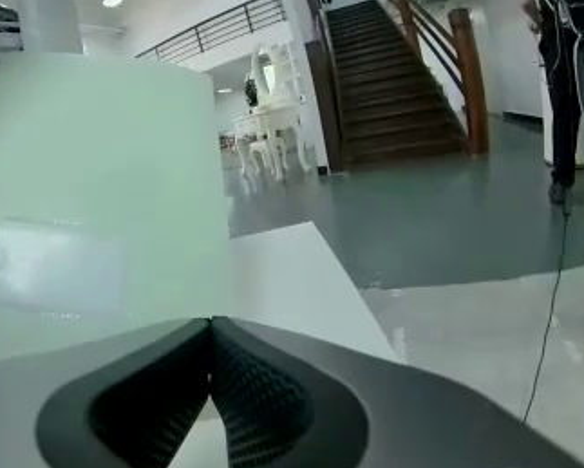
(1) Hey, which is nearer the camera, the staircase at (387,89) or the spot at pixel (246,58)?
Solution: the staircase at (387,89)
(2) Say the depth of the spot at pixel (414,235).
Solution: 1.41 m
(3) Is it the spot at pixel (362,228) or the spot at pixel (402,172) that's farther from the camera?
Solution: the spot at pixel (402,172)
